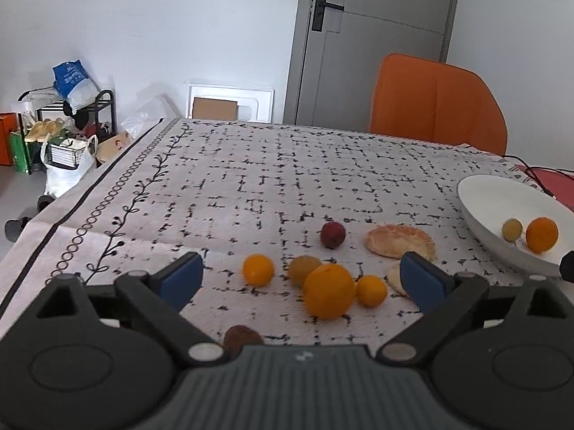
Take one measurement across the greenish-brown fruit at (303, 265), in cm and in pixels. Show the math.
Real span ≈ 2.5 cm
Opposite edges: (291, 282), (311, 256)
Span in pixels = √((311 - 291)² + (282 - 256)²) = 33 px
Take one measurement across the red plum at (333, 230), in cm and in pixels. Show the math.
Real span ≈ 2.6 cm
Opposite edges: (333, 220), (333, 249)
Span in pixels = 249 - 220 = 29 px
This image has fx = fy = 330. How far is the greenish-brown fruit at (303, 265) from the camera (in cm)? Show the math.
Depth = focal length · real span / span in pixels = 330 · 2.5 / 33 = 25.0 cm
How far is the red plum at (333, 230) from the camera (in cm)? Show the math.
Depth = focal length · real span / span in pixels = 330 · 2.6 / 29 = 29.6 cm
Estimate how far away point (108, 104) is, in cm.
162.5
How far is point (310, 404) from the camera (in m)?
0.045
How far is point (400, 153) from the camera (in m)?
0.538
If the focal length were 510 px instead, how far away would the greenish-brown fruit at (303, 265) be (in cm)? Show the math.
Depth = focal length · real span / span in pixels = 510 · 2.5 / 33 = 38.6 cm
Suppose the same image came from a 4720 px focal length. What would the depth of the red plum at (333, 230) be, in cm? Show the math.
Depth = focal length · real span / span in pixels = 4720 · 2.6 / 29 = 423.2 cm
